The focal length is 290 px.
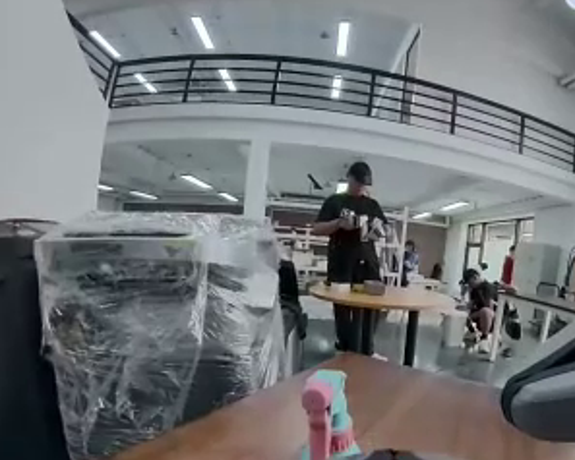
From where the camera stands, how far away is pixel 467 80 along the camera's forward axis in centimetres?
365.3

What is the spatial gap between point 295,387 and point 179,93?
14.527 ft

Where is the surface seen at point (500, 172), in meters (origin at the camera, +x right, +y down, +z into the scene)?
(2.796, -0.955, 3.377)

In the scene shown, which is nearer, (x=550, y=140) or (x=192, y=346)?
(x=192, y=346)

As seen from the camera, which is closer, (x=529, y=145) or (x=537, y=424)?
(x=537, y=424)

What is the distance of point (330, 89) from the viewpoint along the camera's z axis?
12.739ft

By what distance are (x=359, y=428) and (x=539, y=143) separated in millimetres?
5028

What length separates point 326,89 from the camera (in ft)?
12.79

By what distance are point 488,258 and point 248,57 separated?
16.250ft

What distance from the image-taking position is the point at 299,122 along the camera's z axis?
3.73 meters

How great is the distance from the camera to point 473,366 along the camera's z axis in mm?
2071

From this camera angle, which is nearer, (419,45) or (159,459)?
(159,459)

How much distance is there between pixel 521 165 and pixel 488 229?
5.517 ft

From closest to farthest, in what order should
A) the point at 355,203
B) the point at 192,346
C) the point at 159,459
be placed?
the point at 159,459
the point at 192,346
the point at 355,203

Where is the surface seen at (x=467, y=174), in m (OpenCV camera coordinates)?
(2.312, -0.861, 3.485)

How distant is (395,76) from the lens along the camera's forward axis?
3752 millimetres

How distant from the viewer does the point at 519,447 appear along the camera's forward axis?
24.2 centimetres

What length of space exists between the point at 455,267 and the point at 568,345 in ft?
18.78

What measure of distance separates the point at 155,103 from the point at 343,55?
8.538 ft

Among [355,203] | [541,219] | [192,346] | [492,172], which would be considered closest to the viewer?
[192,346]

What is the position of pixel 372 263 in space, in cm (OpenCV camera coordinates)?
(64.5, 24.8, 220.2)

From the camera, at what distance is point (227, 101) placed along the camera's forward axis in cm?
385.2

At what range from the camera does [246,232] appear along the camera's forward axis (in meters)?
0.69
